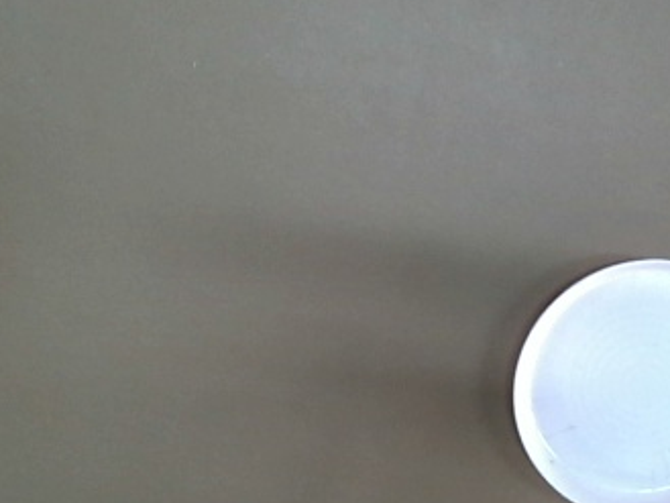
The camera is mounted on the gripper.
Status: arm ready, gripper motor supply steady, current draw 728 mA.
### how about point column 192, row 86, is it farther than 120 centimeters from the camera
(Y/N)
N

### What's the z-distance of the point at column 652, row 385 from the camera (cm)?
Roughly 52.1 centimeters

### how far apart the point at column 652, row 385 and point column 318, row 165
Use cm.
Roughly 27.5 centimeters

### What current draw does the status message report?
The reported current draw is 728 mA.

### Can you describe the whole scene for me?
A plain, flat surface fills most of the view and is largely empty. A round, shallow dish-like object sits at the lower right, partly cut off by the edges of the photo. Soft shadows stretch from it towards the left.

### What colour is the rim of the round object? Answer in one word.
White

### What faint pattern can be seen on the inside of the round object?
Faint concentric rings

